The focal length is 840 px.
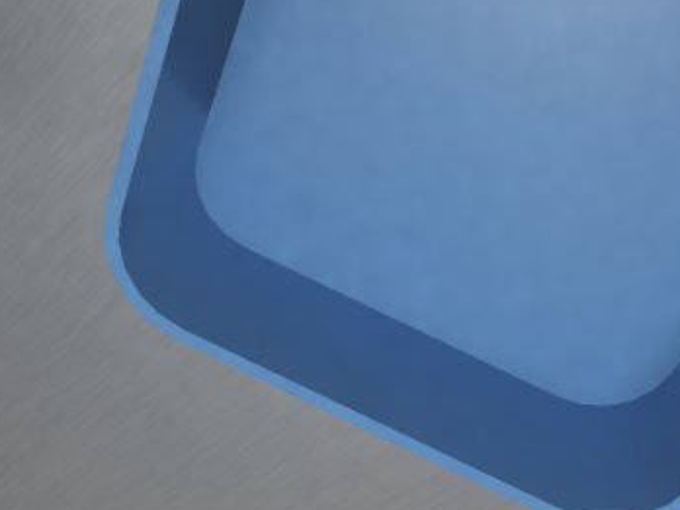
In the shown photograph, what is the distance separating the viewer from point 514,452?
38.1 cm

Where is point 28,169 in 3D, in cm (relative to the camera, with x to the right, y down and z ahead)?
(-16.6, -4.6, 45.4)

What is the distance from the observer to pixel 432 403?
0.389 metres

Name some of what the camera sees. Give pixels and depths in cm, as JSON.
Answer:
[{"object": "bin", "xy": [579, 98], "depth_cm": 36.8}]

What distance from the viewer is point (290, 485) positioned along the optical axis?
1.667 ft

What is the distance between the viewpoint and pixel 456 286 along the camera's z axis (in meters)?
0.421

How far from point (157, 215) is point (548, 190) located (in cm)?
18.0

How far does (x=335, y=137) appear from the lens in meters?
0.402

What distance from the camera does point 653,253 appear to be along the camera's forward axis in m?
0.390

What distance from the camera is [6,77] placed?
1.420 feet

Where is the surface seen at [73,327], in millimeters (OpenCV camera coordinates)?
(-156, 43, 494)

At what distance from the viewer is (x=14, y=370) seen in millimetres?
520
